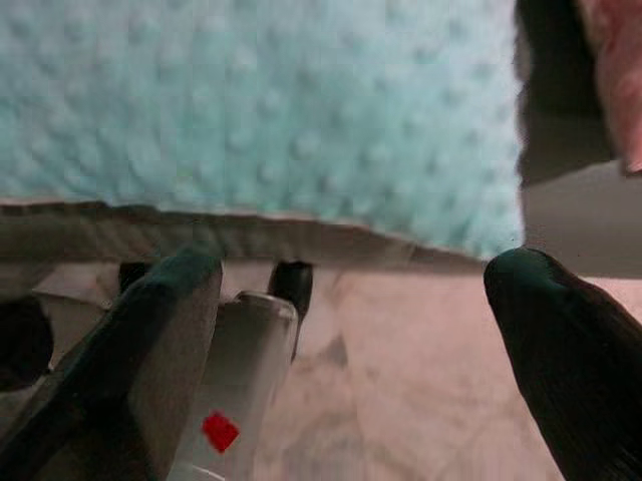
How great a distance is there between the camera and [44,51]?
0.453ft

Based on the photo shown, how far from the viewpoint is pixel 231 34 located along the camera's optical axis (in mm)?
133

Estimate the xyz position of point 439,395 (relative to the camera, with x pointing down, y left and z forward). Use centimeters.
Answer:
(25.7, -19.0, 66.4)

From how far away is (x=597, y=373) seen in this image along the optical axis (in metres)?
0.064

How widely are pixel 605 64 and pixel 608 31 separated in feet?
0.052

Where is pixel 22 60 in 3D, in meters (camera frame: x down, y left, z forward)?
(-0.061, 0.104, 0.140)

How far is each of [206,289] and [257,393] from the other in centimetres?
18.7

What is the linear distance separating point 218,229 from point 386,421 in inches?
21.73

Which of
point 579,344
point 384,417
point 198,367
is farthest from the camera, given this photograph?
point 384,417

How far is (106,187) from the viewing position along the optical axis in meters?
0.169

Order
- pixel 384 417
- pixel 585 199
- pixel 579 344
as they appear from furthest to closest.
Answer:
pixel 384 417
pixel 585 199
pixel 579 344

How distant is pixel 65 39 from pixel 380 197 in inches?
4.87

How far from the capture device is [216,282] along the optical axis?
10.1cm

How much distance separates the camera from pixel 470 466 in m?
0.678

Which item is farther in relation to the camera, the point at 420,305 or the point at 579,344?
the point at 420,305

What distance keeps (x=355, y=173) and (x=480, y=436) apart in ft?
2.199

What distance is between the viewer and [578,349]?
68 mm

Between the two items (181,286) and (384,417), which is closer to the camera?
(181,286)

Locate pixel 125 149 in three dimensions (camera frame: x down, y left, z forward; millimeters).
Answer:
(-33, 75, 155)

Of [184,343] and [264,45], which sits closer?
[184,343]

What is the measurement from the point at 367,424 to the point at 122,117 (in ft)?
2.187

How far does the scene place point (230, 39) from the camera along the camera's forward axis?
0.438 ft

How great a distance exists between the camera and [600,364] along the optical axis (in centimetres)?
6.3
